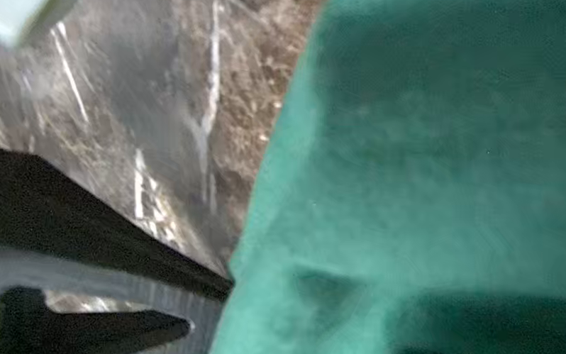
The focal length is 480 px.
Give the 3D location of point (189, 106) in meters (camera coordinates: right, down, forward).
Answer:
(-0.029, -0.023, 0.173)

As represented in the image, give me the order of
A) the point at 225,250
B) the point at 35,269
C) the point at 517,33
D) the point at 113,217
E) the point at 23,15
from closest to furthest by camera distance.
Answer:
the point at 517,33 < the point at 23,15 < the point at 35,269 < the point at 113,217 < the point at 225,250

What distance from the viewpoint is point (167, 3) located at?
0.164 metres

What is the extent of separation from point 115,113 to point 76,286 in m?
0.105

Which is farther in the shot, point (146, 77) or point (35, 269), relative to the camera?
point (146, 77)

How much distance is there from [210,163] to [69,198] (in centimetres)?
4.0

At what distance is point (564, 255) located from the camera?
0.073 m

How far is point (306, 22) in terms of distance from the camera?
0.110 metres

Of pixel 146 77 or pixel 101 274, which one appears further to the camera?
pixel 146 77

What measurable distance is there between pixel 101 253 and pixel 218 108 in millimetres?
48

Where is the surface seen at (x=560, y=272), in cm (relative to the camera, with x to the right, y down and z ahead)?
(4.7, 1.5, 7.4)

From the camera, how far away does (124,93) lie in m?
0.218

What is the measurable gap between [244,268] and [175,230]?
7.5cm

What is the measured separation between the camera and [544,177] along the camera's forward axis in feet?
0.233

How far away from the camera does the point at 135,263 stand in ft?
0.497

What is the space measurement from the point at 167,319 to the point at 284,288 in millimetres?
52

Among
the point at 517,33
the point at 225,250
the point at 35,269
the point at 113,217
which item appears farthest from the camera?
the point at 225,250

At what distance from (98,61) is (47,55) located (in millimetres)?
78

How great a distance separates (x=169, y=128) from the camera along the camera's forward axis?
0.191m

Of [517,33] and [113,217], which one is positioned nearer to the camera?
[517,33]

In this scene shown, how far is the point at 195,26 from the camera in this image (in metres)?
0.153

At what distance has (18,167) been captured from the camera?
0.162m

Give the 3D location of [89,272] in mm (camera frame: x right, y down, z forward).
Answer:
(-48, 22, 145)
